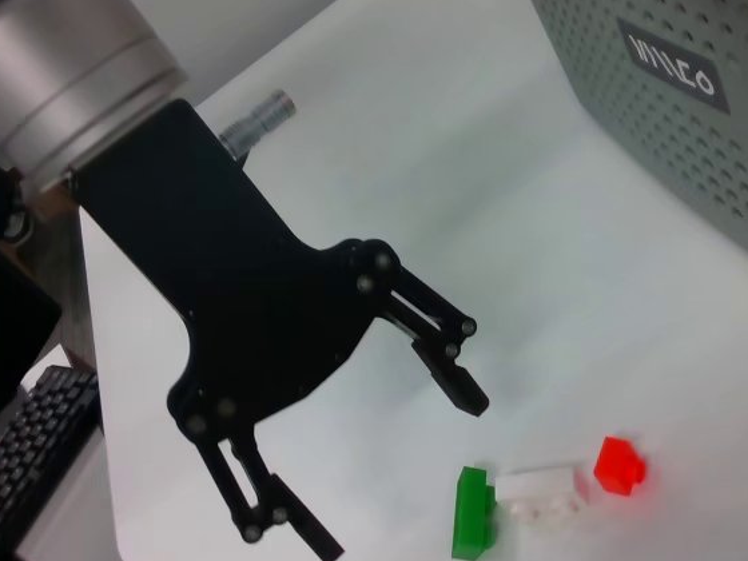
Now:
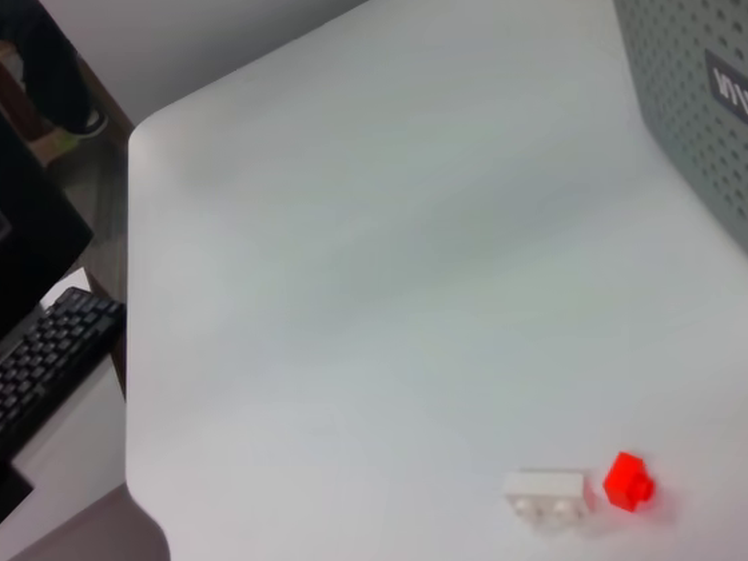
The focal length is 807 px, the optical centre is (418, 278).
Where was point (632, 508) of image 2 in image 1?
[627, 491]
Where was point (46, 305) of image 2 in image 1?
[27, 387]
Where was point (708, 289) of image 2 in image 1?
[669, 257]
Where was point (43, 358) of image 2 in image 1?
[32, 442]
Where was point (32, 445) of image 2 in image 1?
[33, 532]
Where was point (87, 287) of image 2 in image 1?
[66, 363]
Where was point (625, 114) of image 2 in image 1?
[562, 98]
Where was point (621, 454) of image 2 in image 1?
[608, 439]
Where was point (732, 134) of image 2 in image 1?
[660, 98]
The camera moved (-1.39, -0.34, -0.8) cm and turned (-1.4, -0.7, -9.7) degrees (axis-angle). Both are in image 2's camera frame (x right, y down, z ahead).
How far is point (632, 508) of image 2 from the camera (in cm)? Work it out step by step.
Same point in image 1: (627, 491)
Lens distortion: small
With the camera's turn undone = (627, 491) rotated by (1.4, 0.7, 9.7) degrees = (599, 504)
Disparity in x = 599 − 632 = -33 px
Pixels from centre = 599 − 418 = 181 px
Depth = (focal length × move right − pixels from centre × move ahead) / disparity = (807 × (-1.39) − 181 × (-0.8)) / (-33) = (-1121.73 − (-144.8)) / (-33) = -976.93 / (-33) = 29.6 cm
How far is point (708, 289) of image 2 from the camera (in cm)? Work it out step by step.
Same point in image 1: (669, 257)
Lens distortion: small
With the camera's turn undone = (669, 257) rotated by (1.4, 0.7, 9.7) degrees = (682, 281)
Disparity in x = 682 − 708 = -26 px
Pixels from centre = 682 − 418 = 264 px
Depth = (focal length × move right − pixels from centre × move ahead) / disparity = (807 × (-1.39) − 264 × (-0.8)) / (-26) = (-1121.73 − (-211.2)) / (-26) = -910.53 / (-26) = 35.0 cm
